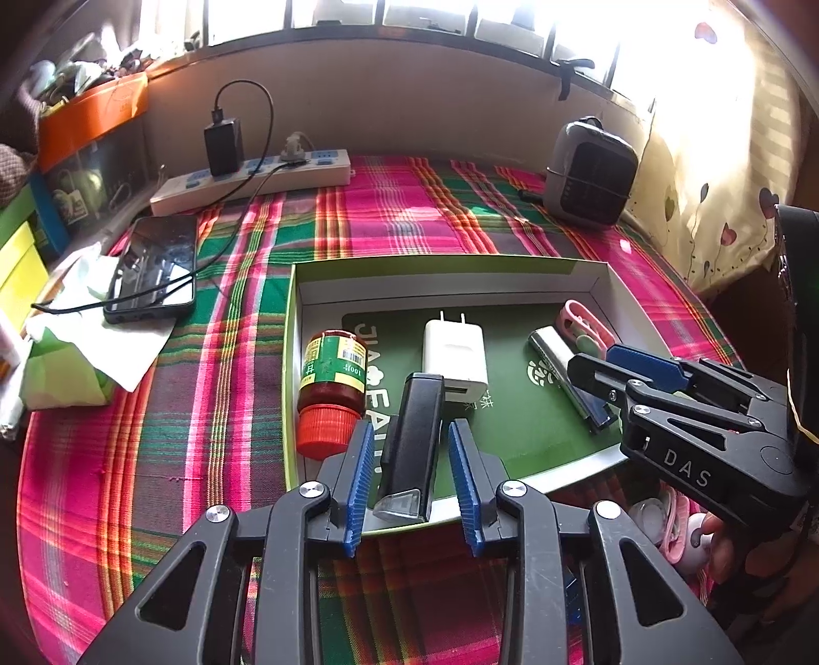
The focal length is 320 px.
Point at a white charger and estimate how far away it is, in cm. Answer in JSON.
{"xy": [453, 345], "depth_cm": 16.2}
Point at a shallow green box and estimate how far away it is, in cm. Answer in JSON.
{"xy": [385, 298], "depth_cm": 20.1}
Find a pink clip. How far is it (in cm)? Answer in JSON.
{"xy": [576, 322], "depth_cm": 19.2}
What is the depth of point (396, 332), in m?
0.190
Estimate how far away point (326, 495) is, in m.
0.077
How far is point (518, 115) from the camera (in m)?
0.394
